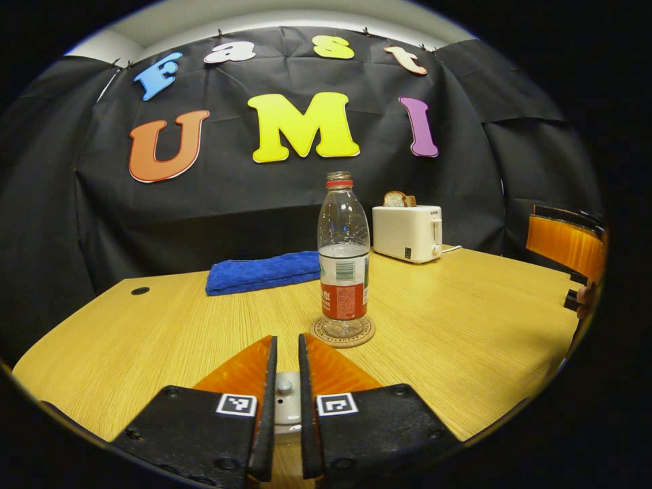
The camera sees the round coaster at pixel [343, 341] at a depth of 24 cm.
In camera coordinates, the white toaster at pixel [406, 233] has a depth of 53 cm.
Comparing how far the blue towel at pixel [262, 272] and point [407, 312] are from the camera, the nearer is point [407, 312].
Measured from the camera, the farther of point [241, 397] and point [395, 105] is point [395, 105].
